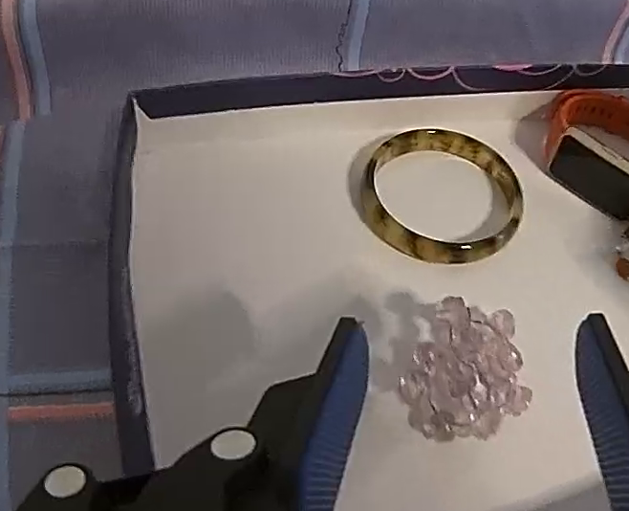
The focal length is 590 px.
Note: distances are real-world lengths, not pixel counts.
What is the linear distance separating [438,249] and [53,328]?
0.445 feet

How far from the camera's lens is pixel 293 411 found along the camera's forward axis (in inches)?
3.74

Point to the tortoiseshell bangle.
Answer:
(445,199)

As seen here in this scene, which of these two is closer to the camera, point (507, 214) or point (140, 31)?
point (507, 214)

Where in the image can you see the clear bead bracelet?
[465,381]

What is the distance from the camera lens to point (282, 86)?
0.217 meters

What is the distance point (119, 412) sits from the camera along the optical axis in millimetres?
140

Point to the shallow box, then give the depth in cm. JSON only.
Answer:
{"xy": [238, 130], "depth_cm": 22.5}

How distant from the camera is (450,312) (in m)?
0.190

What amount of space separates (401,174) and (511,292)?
0.063 meters

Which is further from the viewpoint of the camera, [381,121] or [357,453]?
[381,121]

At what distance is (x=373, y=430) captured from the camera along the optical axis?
169mm

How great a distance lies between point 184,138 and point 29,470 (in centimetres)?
13.2

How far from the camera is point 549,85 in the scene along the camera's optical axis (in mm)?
236

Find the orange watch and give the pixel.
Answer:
(616, 154)

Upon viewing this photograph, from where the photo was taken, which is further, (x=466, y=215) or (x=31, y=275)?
(x=466, y=215)

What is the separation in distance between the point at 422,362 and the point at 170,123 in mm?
126

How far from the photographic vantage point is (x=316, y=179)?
0.221 metres

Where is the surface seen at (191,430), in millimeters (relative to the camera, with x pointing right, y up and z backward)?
(-38, -51, -166)

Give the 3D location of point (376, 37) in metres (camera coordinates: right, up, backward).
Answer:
(0.028, 0.108, -0.279)

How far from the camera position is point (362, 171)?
22.3cm
